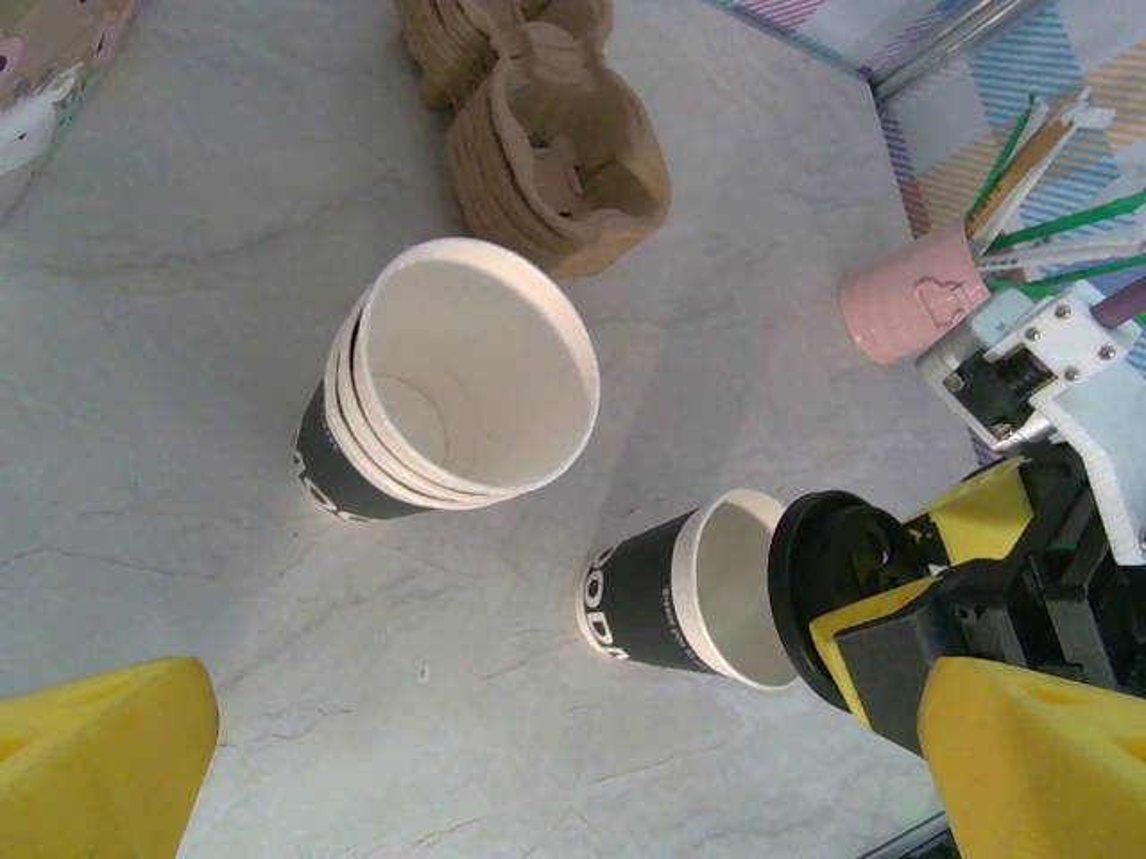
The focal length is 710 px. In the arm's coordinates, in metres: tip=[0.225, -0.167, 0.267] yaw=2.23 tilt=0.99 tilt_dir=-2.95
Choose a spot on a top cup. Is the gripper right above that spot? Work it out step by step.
Top cup: pixel (475, 362)
Spot straight below the gripper: (220, 713)
Offset right in the picture ≈ 0.061 m
Offset up in the picture ≈ 0.136 m
Picture right, in the arm's axes = (cos(yaw), sin(yaw)) = (cos(2.23), sin(2.23)) = (-0.612, 0.790)
Picture up, in the arm's axes = (-sin(yaw), cos(yaw)) = (-0.790, -0.612)
Move = offset right · picture right + offset up · picture up = 0.061 · (-0.612, 0.790) + 0.136 · (-0.790, -0.612) = (-0.145, -0.035) m
Target = tip + move = (0.225, -0.167) + (-0.145, -0.035) = (0.080, -0.202) m
Distance to move = √((-0.145)² + (-0.035)²) = 0.149 m
Lined up (within 0.02 m)? 0.149 ≥ 0.02, so no
